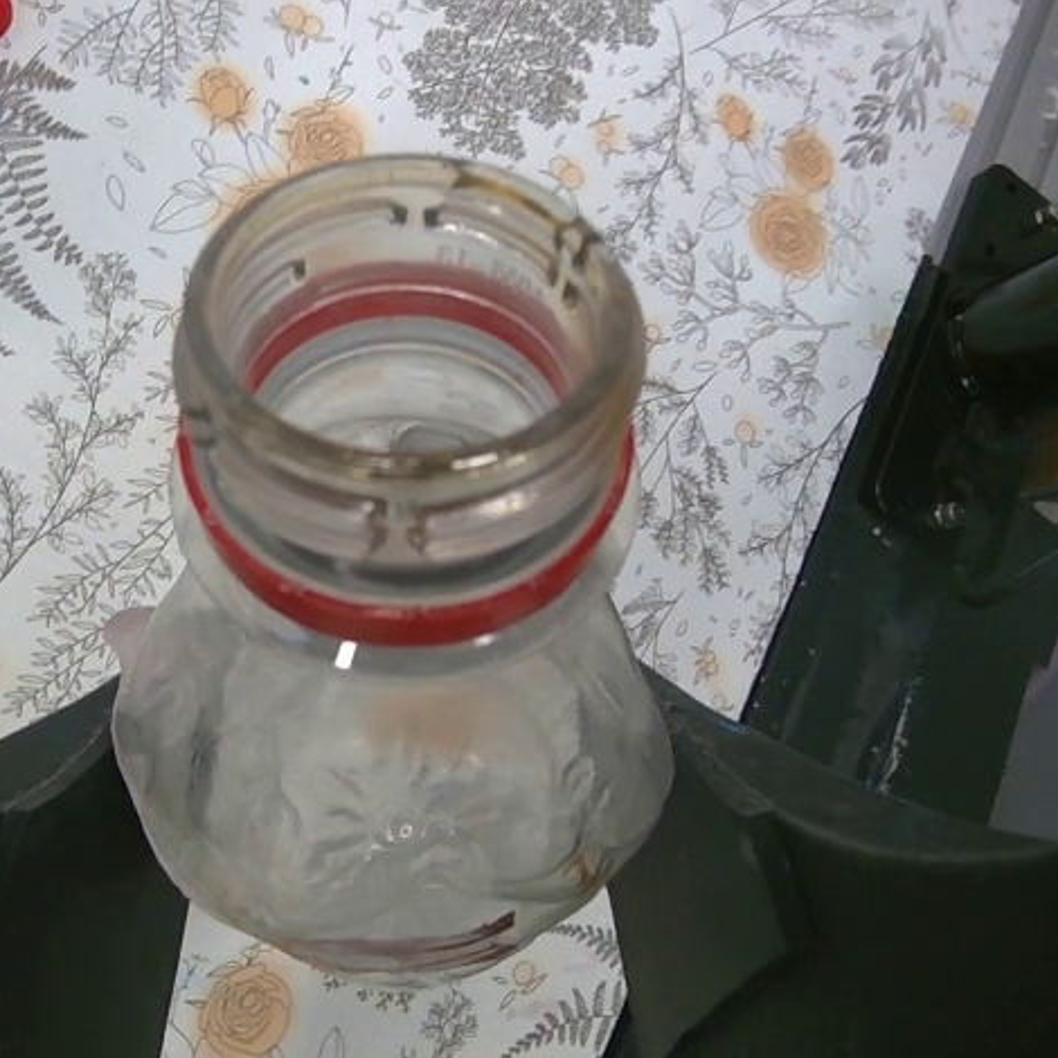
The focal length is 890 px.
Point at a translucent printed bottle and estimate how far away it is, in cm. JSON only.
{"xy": [392, 746], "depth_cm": 8.1}
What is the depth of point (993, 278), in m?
0.40
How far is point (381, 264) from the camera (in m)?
0.09
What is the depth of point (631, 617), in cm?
32.2
